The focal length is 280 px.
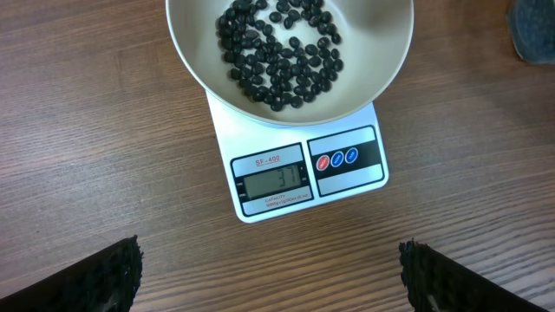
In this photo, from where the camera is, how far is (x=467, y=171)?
0.983 feet

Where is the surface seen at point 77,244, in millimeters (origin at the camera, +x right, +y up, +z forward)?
(-186, -82, 258)

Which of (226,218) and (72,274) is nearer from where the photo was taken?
(72,274)

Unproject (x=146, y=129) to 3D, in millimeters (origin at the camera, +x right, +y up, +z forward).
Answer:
(-128, 26, 272)

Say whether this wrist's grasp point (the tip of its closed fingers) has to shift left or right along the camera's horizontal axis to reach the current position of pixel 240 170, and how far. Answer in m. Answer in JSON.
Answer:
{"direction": "left", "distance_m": 0.033}

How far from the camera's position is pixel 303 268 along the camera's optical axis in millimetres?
276

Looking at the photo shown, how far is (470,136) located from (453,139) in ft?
0.069

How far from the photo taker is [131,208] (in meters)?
0.265

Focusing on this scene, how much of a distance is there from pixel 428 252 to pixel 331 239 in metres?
0.202

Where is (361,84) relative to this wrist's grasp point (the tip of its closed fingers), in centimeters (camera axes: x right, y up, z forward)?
(6.6, 9.1, 12.6)

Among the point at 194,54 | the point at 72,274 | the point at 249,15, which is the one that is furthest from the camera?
the point at 249,15

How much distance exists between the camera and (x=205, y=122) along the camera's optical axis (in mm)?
278

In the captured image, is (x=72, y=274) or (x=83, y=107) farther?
(x=83, y=107)

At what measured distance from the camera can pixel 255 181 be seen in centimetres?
25.8

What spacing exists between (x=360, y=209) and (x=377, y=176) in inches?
1.55

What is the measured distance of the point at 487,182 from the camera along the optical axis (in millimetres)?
301

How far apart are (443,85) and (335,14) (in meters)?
0.148

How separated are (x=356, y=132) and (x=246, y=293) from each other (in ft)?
0.614

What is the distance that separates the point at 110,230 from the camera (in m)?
0.262

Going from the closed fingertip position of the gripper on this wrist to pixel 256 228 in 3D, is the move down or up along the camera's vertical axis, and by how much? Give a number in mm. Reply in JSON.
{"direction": "down", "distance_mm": 36}

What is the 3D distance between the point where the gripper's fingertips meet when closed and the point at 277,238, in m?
0.186

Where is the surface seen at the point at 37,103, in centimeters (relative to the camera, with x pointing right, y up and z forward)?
(-22.8, 5.0, 26.4)

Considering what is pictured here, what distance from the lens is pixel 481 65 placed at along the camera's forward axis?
1.018 ft

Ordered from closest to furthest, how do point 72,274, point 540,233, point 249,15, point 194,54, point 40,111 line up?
point 72,274, point 194,54, point 249,15, point 40,111, point 540,233

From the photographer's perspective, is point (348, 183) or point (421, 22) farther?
point (421, 22)

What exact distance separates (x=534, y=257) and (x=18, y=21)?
578 mm

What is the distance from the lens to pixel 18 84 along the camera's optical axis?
26.4 cm
